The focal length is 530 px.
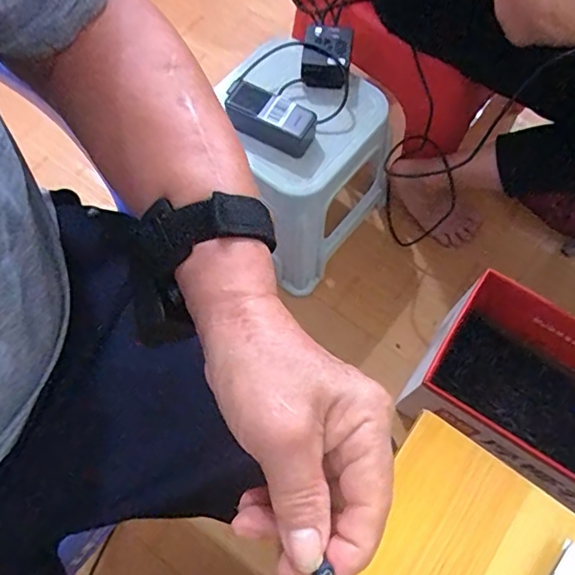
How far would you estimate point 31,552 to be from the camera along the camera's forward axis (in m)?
0.362

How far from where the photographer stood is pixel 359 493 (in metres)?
0.225

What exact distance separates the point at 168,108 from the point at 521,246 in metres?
0.963

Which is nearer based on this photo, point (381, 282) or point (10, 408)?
point (10, 408)

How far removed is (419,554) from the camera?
0.380 meters

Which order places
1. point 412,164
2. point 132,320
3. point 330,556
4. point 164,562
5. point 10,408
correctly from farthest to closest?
point 412,164, point 164,562, point 132,320, point 10,408, point 330,556

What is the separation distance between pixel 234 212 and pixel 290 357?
8.2 cm

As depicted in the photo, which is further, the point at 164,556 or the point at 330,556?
the point at 164,556

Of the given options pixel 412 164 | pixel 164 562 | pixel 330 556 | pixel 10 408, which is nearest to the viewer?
pixel 330 556

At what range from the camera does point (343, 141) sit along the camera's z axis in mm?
840

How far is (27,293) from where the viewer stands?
313 millimetres

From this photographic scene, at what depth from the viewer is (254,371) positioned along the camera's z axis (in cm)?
23.3

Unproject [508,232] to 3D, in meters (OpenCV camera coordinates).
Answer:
(0.449, -0.111, 1.073)

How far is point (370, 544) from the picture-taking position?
221 mm

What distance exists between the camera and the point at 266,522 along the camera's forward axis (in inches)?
9.55

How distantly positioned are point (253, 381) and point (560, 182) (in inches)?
38.29

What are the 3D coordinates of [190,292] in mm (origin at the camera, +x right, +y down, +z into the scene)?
(-49, 3, 269)

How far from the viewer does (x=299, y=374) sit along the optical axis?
0.765 feet

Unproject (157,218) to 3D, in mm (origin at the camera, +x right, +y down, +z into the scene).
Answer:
(-68, -36, 277)

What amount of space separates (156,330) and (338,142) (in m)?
0.559

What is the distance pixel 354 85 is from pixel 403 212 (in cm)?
28.1

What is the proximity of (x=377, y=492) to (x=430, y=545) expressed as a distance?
197 mm

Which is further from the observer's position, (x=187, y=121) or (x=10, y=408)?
(x=10, y=408)
